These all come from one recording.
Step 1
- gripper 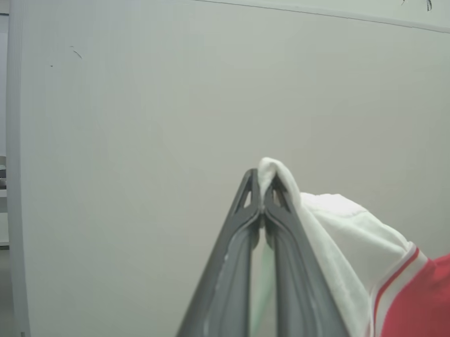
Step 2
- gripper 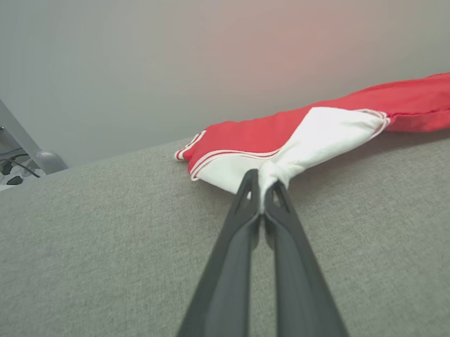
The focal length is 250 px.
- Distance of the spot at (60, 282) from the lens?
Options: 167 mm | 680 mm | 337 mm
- 167 mm
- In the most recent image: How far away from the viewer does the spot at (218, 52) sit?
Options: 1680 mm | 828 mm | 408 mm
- 408 mm
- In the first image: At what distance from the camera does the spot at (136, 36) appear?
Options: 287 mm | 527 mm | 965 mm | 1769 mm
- 527 mm
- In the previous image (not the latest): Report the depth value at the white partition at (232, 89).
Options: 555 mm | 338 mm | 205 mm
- 555 mm
